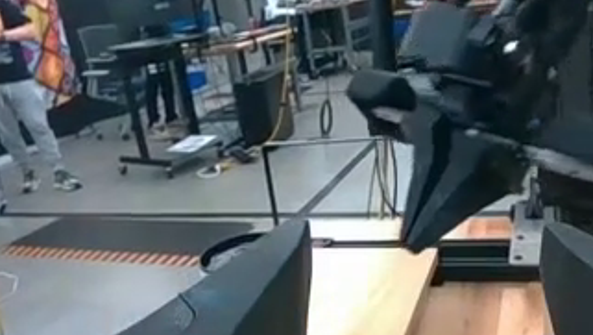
Input: Which would the camera see as farther away: the surface at 191,313 or the surface at 96,313?
Output: The surface at 96,313.
Input: Which one is more distant from the lens: the surface at 181,34 or the surface at 100,132?
Output: The surface at 100,132.
Input: Looking at this photo, what's the depth of the surface at 185,250? A rough figure will do.
Output: 3.2 m.
Input: Depth of the surface at 2,17 from the viewer? A rough figure will do.
Output: 4.7 m.
Input: How far from the surface at 191,313 is the surface at 185,250? A rough figure will do.
Output: 3.2 m.
